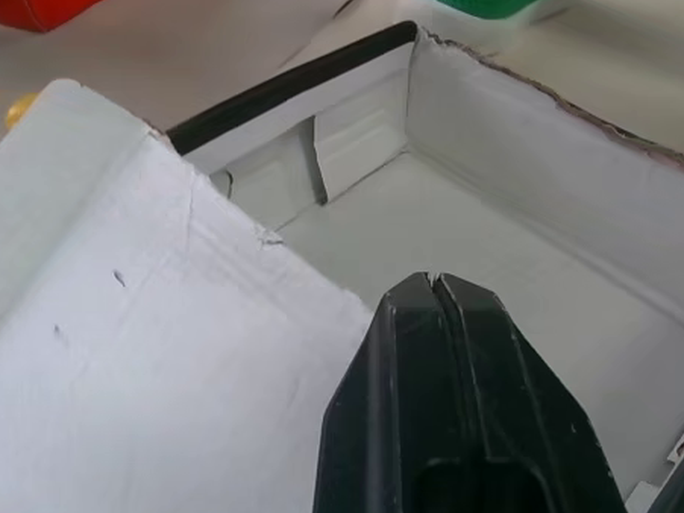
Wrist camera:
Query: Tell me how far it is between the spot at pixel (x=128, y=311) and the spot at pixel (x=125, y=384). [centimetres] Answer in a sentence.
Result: In the real scene, the spot at pixel (x=128, y=311) and the spot at pixel (x=125, y=384) are separated by 1.7 cm, point to point.
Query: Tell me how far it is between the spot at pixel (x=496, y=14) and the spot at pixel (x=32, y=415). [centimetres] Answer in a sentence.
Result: In the real scene, the spot at pixel (x=496, y=14) and the spot at pixel (x=32, y=415) are separated by 31.2 cm, point to point.
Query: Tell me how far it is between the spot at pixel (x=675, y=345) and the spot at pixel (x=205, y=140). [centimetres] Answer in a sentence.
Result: In the real scene, the spot at pixel (x=675, y=345) and the spot at pixel (x=205, y=140) are separated by 18.1 cm, point to point.
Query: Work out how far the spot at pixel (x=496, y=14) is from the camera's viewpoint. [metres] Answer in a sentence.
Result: The spot at pixel (x=496, y=14) has a depth from the camera of 0.344 m.
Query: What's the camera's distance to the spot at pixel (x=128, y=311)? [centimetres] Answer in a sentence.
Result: From where the picture was taken, the spot at pixel (x=128, y=311) is about 14.3 cm away.
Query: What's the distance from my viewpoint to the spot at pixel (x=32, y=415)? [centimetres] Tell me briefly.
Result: The depth of the spot at pixel (x=32, y=415) is 15.3 cm.
